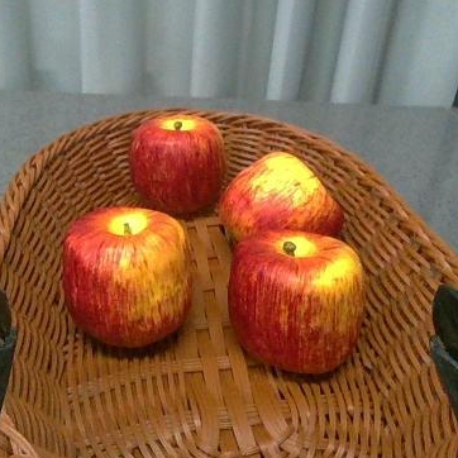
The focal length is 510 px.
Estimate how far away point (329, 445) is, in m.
0.221
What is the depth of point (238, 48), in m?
0.655
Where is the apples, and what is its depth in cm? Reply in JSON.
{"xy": [127, 273], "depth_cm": 23.3}
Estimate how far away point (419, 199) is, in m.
0.444
